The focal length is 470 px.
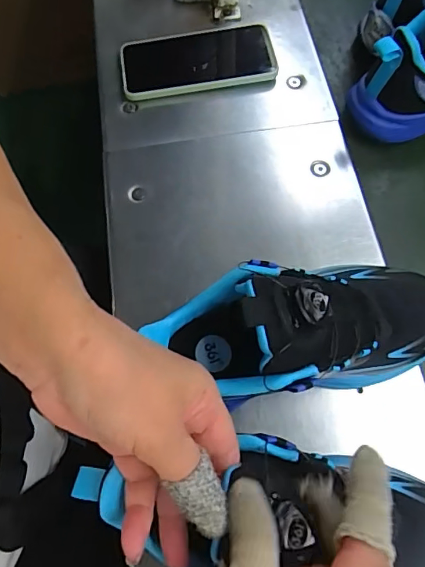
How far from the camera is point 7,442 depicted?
0.306 m

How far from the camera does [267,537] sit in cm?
22.5

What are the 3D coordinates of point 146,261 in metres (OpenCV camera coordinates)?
(-0.059, -0.021, 0.407)

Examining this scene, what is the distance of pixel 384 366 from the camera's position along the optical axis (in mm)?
342

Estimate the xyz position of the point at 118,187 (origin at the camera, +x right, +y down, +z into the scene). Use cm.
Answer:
(-9.1, -9.4, 43.6)

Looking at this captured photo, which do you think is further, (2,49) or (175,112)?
(2,49)

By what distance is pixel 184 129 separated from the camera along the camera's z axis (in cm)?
46.1

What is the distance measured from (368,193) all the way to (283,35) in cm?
20.6

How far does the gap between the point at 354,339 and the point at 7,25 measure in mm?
1163

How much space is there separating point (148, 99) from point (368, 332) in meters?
0.318

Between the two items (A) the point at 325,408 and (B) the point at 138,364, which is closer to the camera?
(B) the point at 138,364

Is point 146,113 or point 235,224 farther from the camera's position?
point 146,113

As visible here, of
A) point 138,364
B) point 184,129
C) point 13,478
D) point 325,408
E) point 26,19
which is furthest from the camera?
point 26,19

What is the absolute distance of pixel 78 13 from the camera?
1.018 m

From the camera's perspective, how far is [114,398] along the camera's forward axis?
0.661ft

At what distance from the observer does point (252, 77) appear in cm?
46.7

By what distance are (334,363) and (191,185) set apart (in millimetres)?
220

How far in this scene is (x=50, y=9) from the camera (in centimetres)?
101.6

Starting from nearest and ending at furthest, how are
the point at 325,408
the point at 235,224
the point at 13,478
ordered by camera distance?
the point at 13,478 → the point at 325,408 → the point at 235,224

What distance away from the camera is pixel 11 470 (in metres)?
0.309

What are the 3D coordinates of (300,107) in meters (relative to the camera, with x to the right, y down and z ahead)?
(0.090, -0.184, 0.471)

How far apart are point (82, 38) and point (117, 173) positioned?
33.92 inches

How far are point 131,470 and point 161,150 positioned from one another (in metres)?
0.307
